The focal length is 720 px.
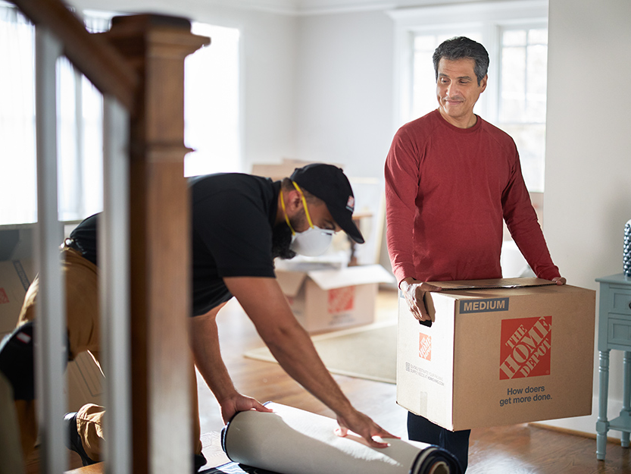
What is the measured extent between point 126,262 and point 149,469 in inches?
11.3

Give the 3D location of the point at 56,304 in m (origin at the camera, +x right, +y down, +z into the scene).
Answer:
(-0.33, 0.08, 0.92)

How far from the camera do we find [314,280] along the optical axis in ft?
15.6

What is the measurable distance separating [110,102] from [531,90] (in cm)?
534

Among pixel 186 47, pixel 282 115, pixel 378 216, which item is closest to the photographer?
pixel 186 47

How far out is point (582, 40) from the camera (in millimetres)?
2917

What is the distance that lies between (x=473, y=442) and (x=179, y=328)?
222cm

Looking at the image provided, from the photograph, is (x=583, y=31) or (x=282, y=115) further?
(x=282, y=115)

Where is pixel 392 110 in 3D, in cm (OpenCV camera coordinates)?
(70, -114, 648)

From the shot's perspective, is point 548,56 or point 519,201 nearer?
point 519,201

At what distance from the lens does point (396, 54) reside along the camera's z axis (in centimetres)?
645

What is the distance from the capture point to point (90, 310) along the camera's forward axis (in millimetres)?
1689

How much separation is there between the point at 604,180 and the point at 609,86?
1.25 ft

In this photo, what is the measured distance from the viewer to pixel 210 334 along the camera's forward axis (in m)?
2.00

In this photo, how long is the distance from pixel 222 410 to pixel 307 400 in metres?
1.55

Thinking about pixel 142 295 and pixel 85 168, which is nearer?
pixel 142 295

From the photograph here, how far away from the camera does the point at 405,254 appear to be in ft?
6.72

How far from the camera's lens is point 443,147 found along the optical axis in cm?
212

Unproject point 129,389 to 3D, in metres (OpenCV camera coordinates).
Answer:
(-0.26, 0.21, 1.01)

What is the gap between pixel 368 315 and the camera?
17.1 feet

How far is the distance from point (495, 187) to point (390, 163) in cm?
34

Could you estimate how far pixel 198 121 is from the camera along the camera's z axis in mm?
6429

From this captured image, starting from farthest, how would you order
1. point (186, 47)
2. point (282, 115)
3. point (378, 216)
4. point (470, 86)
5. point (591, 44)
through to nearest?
point (282, 115), point (378, 216), point (591, 44), point (470, 86), point (186, 47)
